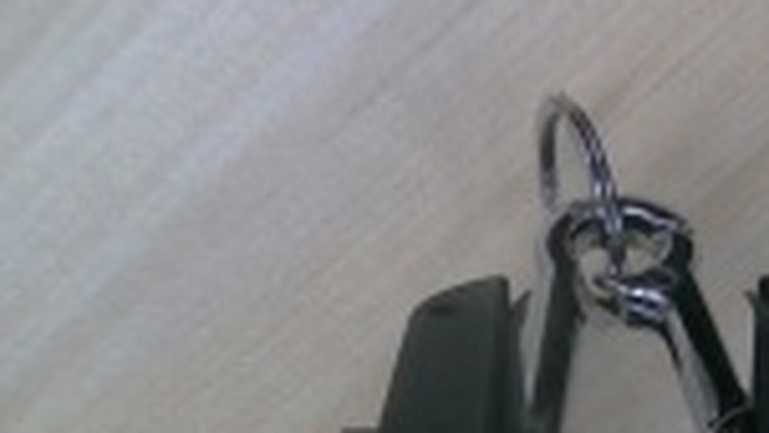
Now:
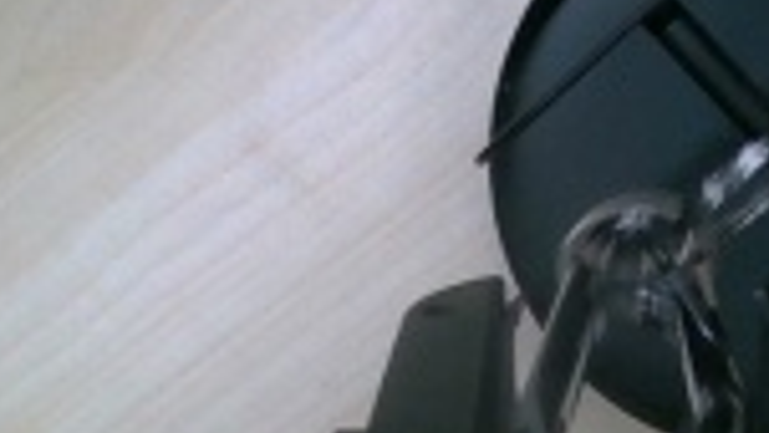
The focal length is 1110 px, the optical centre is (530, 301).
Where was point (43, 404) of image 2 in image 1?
out of view
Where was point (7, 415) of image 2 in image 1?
out of view
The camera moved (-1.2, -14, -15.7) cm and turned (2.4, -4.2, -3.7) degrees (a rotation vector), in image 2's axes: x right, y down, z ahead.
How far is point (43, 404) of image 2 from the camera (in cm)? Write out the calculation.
Match in image 1: out of view, so can't triangulate
Depth by eye ≈ 31.4 cm
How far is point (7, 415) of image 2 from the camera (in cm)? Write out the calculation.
Match in image 1: out of view, so can't triangulate
Depth by eye ≈ 31.5 cm
